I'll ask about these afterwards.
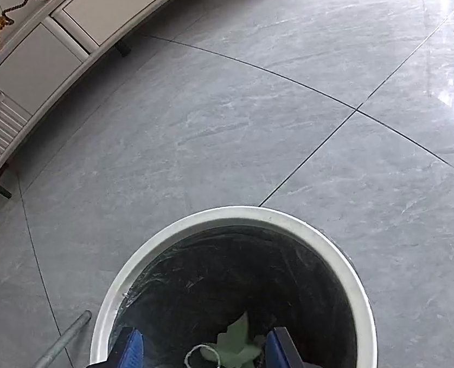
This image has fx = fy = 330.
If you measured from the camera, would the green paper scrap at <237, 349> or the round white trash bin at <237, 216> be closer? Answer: round white trash bin
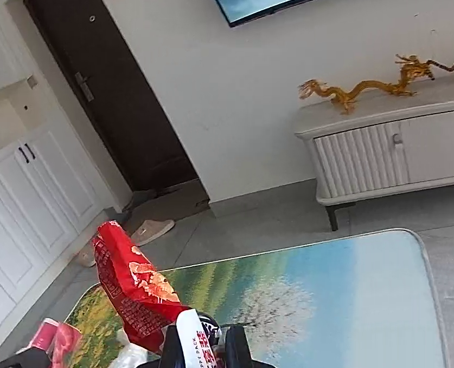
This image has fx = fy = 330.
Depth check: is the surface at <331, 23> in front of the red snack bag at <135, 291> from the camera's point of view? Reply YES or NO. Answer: NO.
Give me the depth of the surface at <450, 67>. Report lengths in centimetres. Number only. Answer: 98.9
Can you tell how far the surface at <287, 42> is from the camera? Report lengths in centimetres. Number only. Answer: 118.5
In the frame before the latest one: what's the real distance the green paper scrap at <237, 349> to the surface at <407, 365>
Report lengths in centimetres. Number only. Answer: 24.8
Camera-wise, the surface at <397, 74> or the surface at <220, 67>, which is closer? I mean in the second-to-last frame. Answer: surface at <397, 74>
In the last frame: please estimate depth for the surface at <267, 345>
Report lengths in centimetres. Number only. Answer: 31.1
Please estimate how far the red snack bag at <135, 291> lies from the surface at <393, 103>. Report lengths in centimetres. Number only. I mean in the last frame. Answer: 108.2
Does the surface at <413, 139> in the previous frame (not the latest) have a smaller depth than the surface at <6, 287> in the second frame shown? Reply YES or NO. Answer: YES.
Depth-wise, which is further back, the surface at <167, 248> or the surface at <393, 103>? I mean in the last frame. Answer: surface at <167, 248>
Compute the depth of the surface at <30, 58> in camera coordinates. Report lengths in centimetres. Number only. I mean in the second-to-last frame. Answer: 94.9
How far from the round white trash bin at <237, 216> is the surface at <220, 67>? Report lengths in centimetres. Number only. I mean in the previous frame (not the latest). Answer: 73.3
